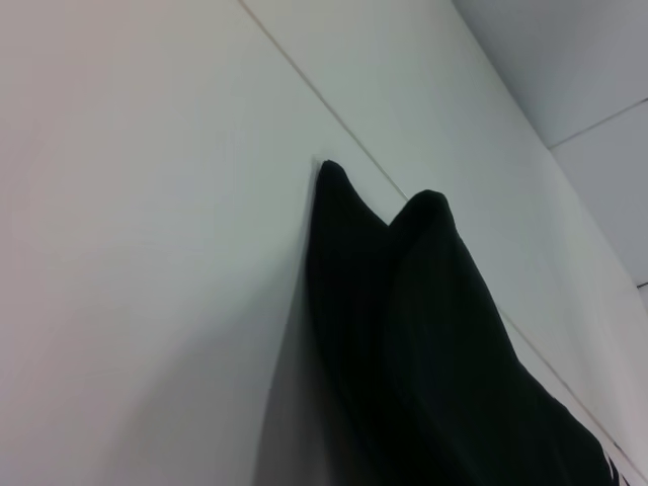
Q: The point at [374, 226] and the point at [185, 164]: which one is nearer to the camera?
1) the point at [374, 226]
2) the point at [185, 164]
A: 2
Q: Which of the point at [545, 147] or the point at [334, 337] is the shorter distance from the camera?
1) the point at [334, 337]
2) the point at [545, 147]
A: 1
Q: How far away from the viewer does the point at [210, 74] sit?
1) 0.463 m
2) 0.274 m
A: 2
Q: Would you say the point at [146, 366] lies more than 0.4 m from where the camera is?
1) No
2) Yes
A: 1
